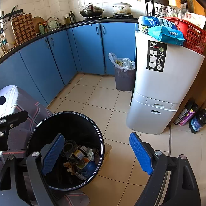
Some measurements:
**Question:** Does the round black bin seen at (71, 125) fall at a range of less than 40 cm from the camera? (Y/N)
**Answer:** Y.

**Question:** Checking: how far is the cloth-covered box seen at (14, 93) from the round black bin seen at (71, 125)? [cm] No need to be exact.
**Answer:** 27 cm.

**Question:** What's the z-distance of the cloth-covered box seen at (14, 93) from the camera? [cm] No need to be exact.
**Answer:** 26 cm.

**Question:** Of the two, the filled plastic bag seen at (128, 64) and the spot at (39, 122), which one is farther back?
**Answer:** The filled plastic bag seen at (128, 64).

**Question:** how far apart the filled plastic bag seen at (128, 64) and the spot at (67, 106)
[cm] No need to be exact.
**Answer:** 77 cm.

**Question:** Please give distance of the spot at (140, 31) from the spot at (136, 80). [cm] No need to be exact.
**Answer:** 28 cm.

**Question:** what depth is the spot at (78, 108) at
[cm] No need to be exact.
**Answer:** 98 cm.

**Question:** The spot at (74, 51) farther than the spot at (136, 80) by? [cm] No need to be exact.
**Answer:** 64 cm.

